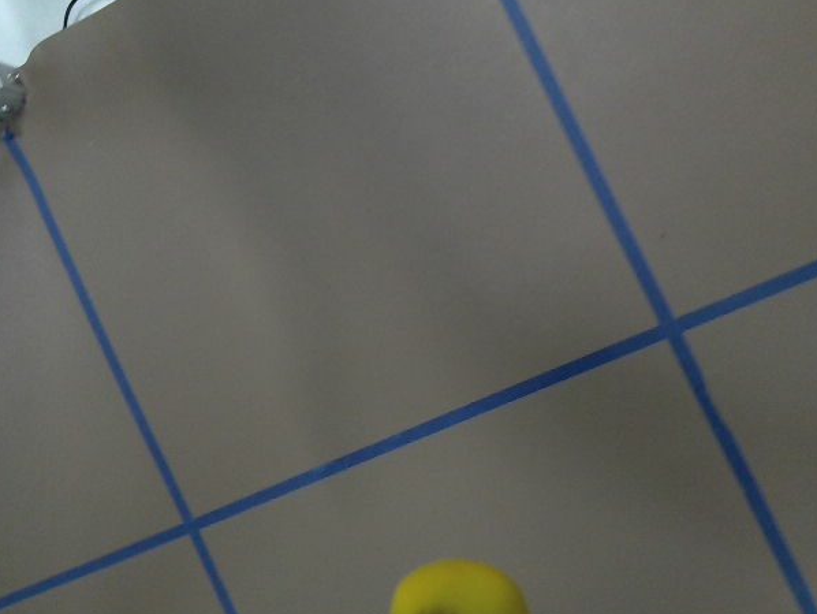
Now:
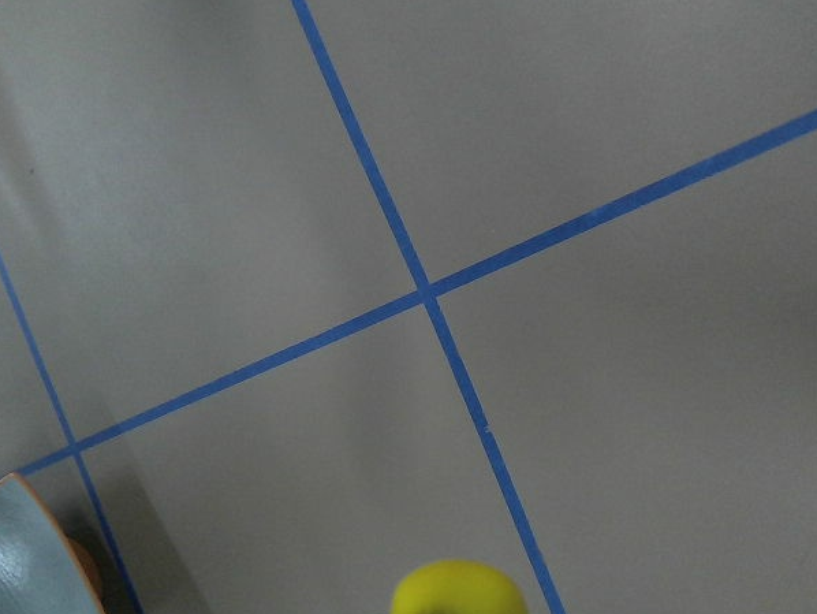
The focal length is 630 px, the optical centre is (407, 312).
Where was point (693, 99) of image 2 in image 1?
[382, 388]
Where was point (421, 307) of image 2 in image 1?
[184, 540]
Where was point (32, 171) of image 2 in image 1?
out of view
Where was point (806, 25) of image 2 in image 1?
[455, 342]
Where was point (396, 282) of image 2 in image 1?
[163, 518]
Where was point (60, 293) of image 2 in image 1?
out of view
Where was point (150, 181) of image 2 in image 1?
out of view
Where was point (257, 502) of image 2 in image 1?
out of view
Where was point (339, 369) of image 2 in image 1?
[116, 592]
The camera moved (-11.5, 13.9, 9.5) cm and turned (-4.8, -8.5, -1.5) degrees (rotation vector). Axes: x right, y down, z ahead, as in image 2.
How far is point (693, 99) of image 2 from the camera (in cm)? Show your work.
Same point in image 1: (382, 388)
Lens distortion: small
Corrected for the turn = (382, 388) rotated by (4.8, 8.5, 1.5) degrees = (474, 336)
Parallax in y = 336 − 99 = 237 px
Pixels from centre = 336 − 312 = 24 px
Depth = (focal length × move down − pixels from centre × move ahead) ÷ parallax = (630 × 13.9 − 24 × 9.5) ÷ 237 = (8757 − 228) ÷ 237 = 8529 ÷ 237 = 36.0 cm
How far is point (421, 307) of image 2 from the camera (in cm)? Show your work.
Same point in image 1: (184, 540)
Lens distortion: small
Corrected for the turn = (184, 540) rotated by (4.8, 8.5, 1.5) degrees = (284, 470)
Parallax in y = 470 − 307 = 163 px
Pixels from centre = 470 − 312 = 158 px
Depth = (focal length × move down − pixels from centre × move ahead) ÷ parallax = (630 × 13.9 − 158 × 9.5) ÷ 163 = (8757 − 1501) ÷ 163 = 7256 ÷ 163 = 44.5 cm
